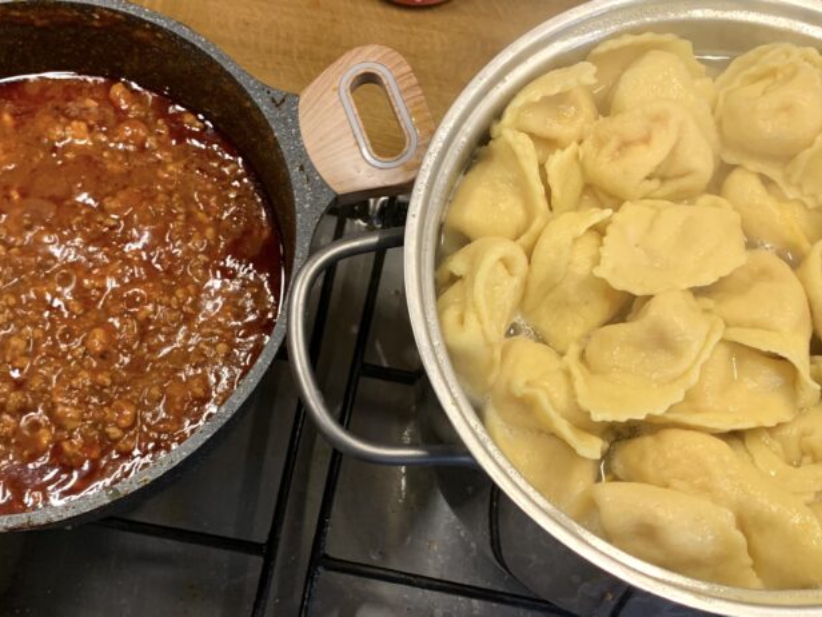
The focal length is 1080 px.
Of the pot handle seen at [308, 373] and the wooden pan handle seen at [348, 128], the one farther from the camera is the wooden pan handle.
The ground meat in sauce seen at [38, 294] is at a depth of 473 millimeters.
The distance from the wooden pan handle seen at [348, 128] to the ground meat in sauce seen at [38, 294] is 155 millimeters.
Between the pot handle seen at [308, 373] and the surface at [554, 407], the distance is 90 millimeters.
